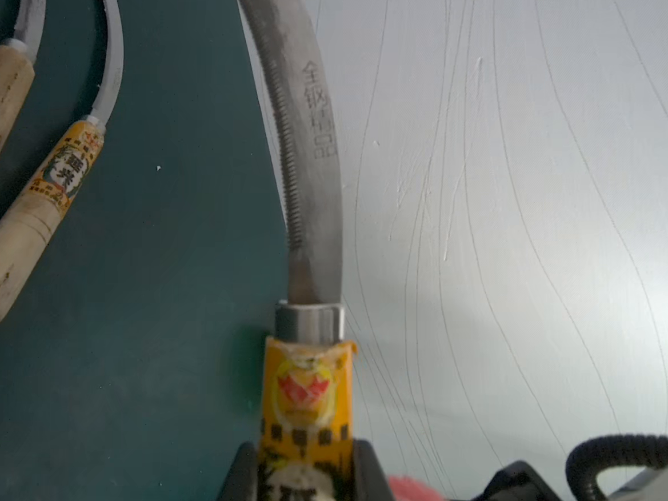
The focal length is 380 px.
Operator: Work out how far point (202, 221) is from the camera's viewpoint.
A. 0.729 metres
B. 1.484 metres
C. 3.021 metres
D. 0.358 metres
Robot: D. 0.358 metres
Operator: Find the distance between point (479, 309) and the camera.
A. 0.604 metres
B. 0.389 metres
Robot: A. 0.604 metres
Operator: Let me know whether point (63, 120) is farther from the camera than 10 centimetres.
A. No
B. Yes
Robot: B. Yes
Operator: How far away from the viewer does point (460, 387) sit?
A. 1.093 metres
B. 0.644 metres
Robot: B. 0.644 metres
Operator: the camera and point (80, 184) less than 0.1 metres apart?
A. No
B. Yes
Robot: A. No
